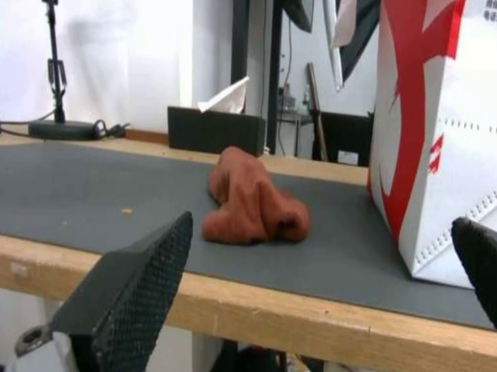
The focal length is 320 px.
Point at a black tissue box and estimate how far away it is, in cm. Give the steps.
Position in the image: (207, 132)
Edges: (168, 127), (264, 137)
Span in the image = sqrt((264 - 168)**2 + (137 - 127)**2) = 97 px
Physical span ~ 24.3 cm
Depth = focal length * physical span / span in the image = 320 * 24.3 / 97 = 80.2 cm
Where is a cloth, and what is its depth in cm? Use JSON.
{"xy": [255, 213], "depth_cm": 31.0}
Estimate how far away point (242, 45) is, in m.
1.00
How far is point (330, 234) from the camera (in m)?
0.35
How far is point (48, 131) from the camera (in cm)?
74.3
